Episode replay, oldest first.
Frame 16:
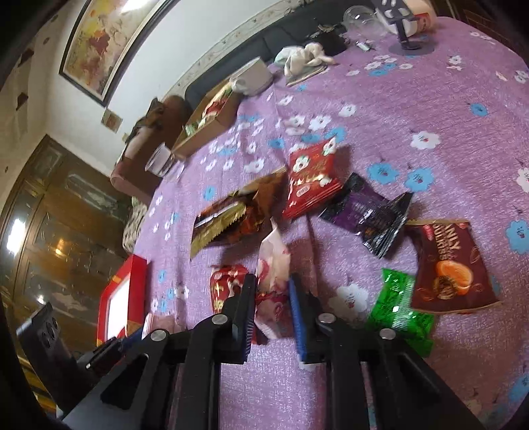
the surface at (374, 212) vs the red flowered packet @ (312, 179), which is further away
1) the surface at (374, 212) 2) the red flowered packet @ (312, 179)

2

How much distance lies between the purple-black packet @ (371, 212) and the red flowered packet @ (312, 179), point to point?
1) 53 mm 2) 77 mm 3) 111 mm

1

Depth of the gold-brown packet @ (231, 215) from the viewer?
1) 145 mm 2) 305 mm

1

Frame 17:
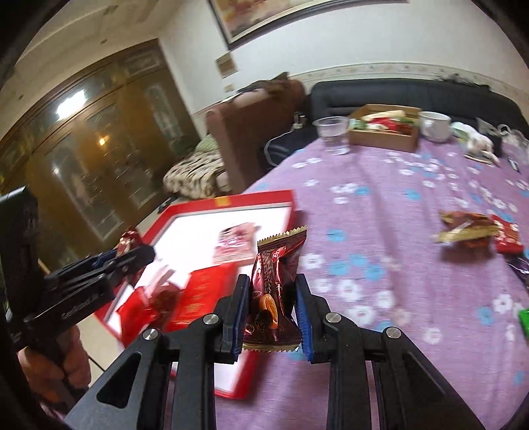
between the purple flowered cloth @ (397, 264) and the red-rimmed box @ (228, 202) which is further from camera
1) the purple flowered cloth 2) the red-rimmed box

2

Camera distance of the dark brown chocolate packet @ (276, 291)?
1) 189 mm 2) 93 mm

2

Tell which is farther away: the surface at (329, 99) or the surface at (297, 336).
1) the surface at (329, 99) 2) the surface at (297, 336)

1

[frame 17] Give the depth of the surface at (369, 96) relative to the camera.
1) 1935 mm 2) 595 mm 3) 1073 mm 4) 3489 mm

3

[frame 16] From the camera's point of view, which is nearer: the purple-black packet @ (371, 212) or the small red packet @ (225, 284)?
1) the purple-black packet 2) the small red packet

1

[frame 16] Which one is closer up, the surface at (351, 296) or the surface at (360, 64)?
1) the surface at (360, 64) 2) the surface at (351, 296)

2

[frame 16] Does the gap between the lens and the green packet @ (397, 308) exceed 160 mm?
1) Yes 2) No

2

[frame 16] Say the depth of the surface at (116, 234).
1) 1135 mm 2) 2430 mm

2

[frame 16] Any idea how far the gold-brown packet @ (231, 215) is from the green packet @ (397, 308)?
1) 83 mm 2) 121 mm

2

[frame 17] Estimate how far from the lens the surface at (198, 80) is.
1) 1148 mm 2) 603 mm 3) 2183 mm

3

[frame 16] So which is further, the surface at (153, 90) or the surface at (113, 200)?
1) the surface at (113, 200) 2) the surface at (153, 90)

1

